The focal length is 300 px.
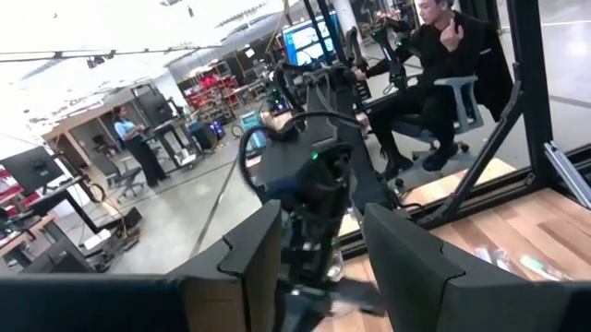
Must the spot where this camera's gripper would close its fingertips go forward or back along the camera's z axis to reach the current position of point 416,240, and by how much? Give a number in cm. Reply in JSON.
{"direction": "back", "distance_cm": 3.5}

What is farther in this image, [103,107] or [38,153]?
[103,107]

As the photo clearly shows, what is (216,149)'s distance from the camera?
6200 millimetres

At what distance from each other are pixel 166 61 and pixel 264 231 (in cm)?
620.6

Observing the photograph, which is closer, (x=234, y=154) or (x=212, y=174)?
(x=212, y=174)

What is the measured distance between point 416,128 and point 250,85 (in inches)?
170.96

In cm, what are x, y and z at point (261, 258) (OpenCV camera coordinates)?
(-0.9, 2.2, 7.2)

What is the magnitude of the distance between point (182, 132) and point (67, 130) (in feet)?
5.985

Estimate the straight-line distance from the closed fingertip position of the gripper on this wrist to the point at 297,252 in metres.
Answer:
0.177

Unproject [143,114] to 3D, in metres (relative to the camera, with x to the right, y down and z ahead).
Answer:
(-2.828, -0.990, 5.470)

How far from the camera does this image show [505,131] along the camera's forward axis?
60.6 cm

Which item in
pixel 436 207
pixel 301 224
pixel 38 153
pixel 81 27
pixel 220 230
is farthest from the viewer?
pixel 81 27

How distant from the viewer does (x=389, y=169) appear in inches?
93.54

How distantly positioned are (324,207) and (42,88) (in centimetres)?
605.1

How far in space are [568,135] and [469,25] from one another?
1181 mm

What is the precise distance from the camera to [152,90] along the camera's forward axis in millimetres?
5548

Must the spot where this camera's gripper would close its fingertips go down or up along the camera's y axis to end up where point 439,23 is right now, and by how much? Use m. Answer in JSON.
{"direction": "up", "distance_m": 0.851}

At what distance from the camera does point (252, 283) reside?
0.065 metres

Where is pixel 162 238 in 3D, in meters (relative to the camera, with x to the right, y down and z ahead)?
(-1.596, 0.825, 3.513)

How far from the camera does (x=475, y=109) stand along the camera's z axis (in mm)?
2007

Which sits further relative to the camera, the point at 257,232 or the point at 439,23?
the point at 439,23

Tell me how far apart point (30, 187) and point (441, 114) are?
413.4cm

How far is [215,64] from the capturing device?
5617 millimetres

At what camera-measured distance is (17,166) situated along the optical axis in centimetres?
320.3

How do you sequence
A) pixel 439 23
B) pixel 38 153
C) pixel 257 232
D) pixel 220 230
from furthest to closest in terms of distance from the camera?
pixel 38 153 → pixel 220 230 → pixel 439 23 → pixel 257 232

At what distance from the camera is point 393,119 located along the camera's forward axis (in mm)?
2157

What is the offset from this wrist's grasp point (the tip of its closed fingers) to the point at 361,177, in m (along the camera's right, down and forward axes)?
(0.129, 0.000, 0.539)
